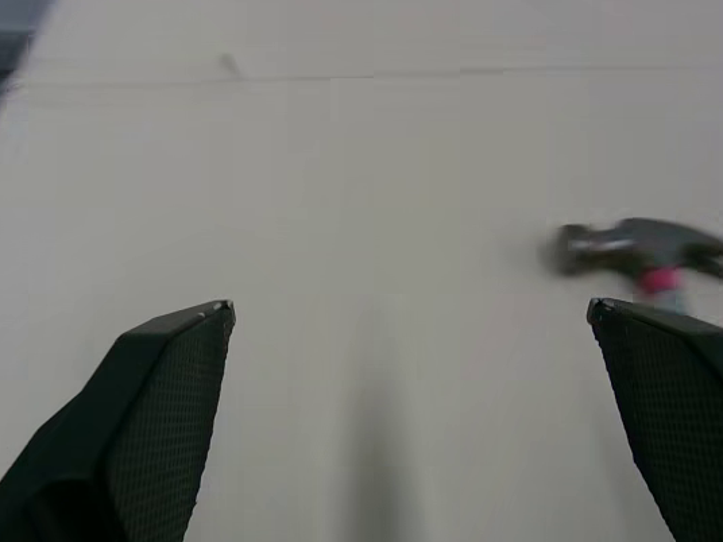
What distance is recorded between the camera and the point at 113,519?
59mm

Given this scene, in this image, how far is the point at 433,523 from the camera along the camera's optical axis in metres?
0.169

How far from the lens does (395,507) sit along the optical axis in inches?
6.84

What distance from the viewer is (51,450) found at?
0.058 meters

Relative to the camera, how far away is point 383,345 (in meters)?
0.205

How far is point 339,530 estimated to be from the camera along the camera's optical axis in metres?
0.170

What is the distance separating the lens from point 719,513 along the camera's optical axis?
6.5 centimetres

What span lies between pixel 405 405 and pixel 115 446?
0.471ft

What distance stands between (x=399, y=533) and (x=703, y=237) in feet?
0.553

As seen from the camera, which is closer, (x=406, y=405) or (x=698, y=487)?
(x=698, y=487)

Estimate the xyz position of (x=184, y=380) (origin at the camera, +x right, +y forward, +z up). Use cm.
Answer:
(-2.6, 7.8, -1.6)

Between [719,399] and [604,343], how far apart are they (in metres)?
0.034

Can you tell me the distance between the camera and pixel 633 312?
88 millimetres

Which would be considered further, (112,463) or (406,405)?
(406,405)

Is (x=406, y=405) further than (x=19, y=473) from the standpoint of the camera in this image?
Yes

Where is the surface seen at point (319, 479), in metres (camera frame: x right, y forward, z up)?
(-0.014, 0.179, -0.070)

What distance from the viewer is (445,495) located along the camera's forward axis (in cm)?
17.3

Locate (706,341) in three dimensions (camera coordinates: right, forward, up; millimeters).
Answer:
(47, 71, -10)
